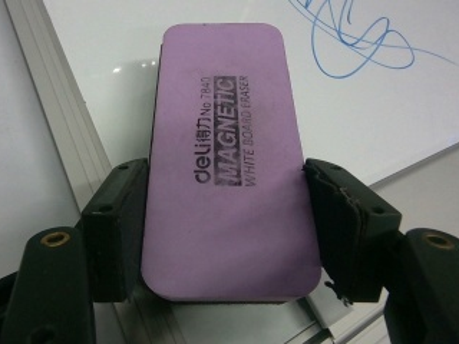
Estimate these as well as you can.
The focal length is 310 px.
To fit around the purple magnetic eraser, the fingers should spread 4 centimetres.
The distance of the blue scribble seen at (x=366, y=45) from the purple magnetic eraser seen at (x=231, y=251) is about 21 centimetres.
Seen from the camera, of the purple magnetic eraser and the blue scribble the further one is the blue scribble.
